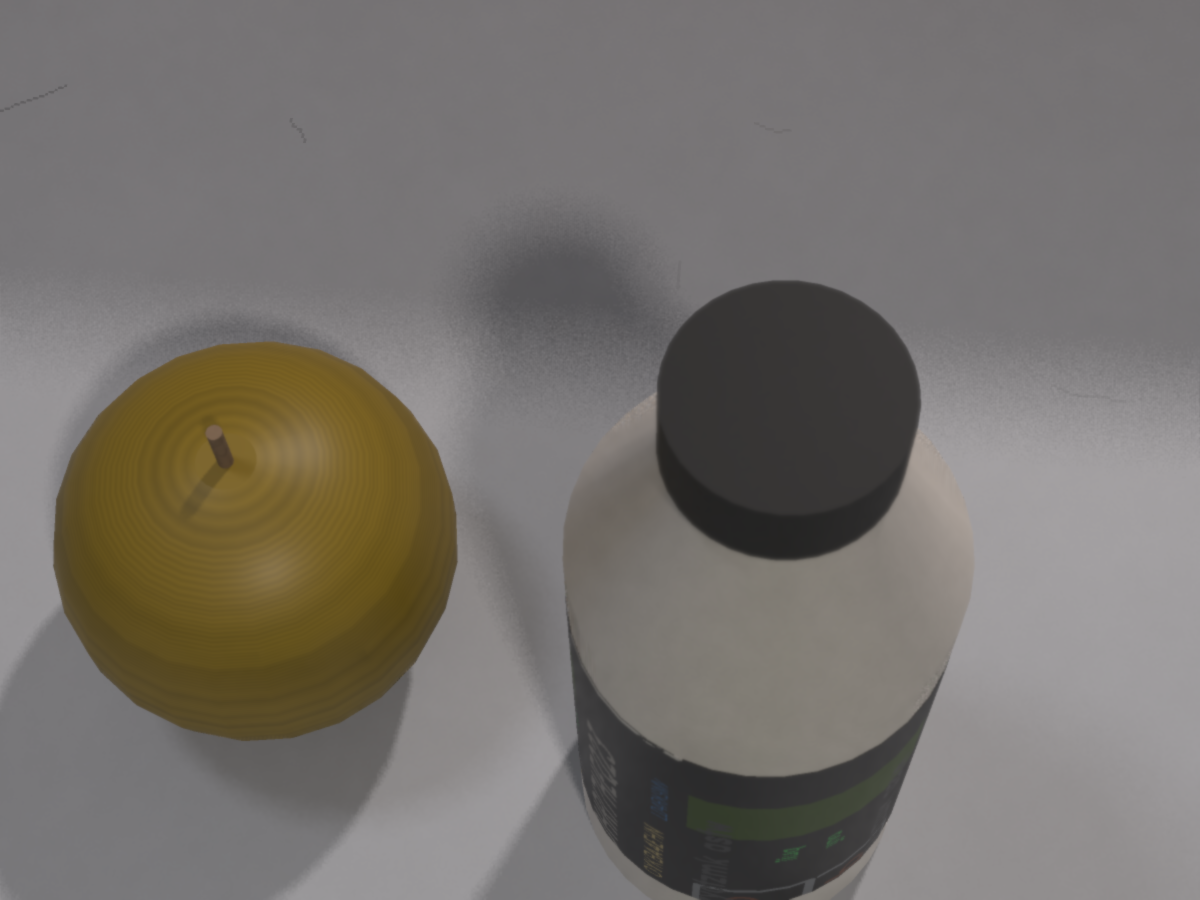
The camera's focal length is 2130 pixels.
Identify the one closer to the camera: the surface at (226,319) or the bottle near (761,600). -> That would be the bottle near (761,600).
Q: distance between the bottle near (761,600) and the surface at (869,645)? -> Looks like 0.017 m.
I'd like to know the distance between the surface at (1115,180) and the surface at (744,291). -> It's about 0.198 m.
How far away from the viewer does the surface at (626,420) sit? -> Approximately 0.285 m.
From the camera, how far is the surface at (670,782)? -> 0.296 m from the camera.
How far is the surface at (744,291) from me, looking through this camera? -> That's 0.248 m.
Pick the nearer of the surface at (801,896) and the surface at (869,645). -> The surface at (869,645).
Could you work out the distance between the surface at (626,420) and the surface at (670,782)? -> approx 0.052 m
